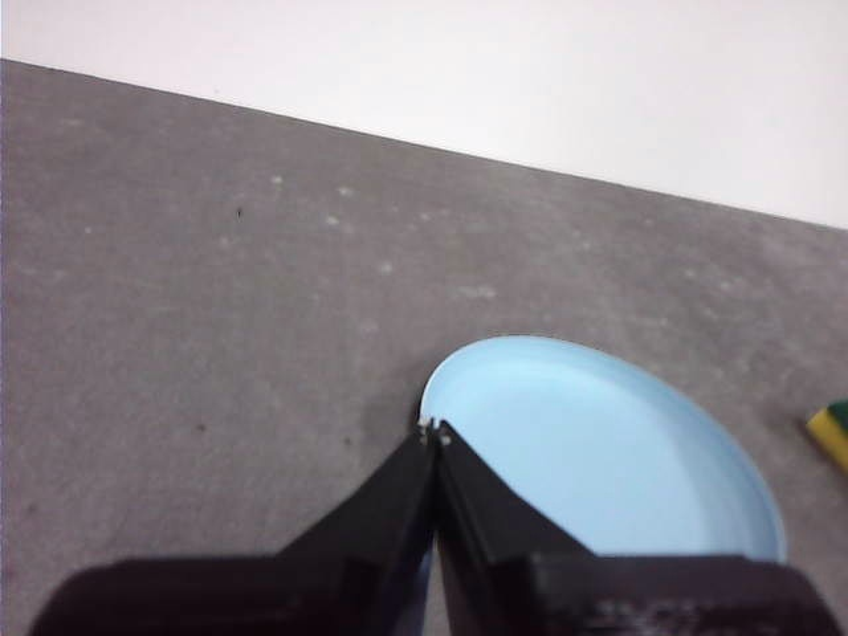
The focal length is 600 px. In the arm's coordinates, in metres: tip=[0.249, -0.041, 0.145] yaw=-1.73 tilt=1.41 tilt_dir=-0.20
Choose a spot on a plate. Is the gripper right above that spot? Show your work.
Plate: pixel (610, 452)
Going straight down, the gripper lands: below the picture
Gap right in the picture ≈ 0.144 m
Gap up in the picture ≈ 0.172 m
Picture right, in the arm's axes = (cos(yaw), sin(yaw)) = (cos(-1.73), sin(-1.73)) = (-0.159, -0.987)
Picture up, in the arm's axes = (-sin(yaw), cos(yaw)) = (0.987, -0.159)
Move = gap right · picture right + gap up · picture up = 0.144 · (-0.159, -0.987) + 0.172 · (0.987, -0.159) = (0.147, -0.169) m
New position = tip + move = (0.249, -0.041) + (0.147, -0.169) = (0.396, -0.210) m
Length of the move = √(0.147² + (-0.169)²) = 0.224 m
Lined up (within 0.02 m)? 0.224 ≥ 0.02, so no
